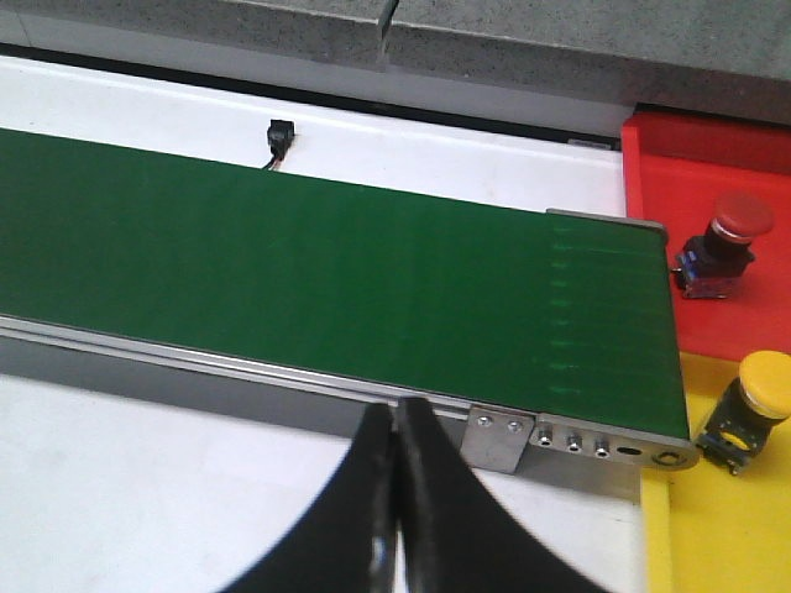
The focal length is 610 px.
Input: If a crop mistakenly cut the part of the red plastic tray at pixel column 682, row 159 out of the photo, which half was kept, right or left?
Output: Left
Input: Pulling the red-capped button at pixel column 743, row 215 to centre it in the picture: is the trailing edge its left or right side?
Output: Right
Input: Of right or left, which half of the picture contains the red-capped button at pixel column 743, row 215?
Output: Right
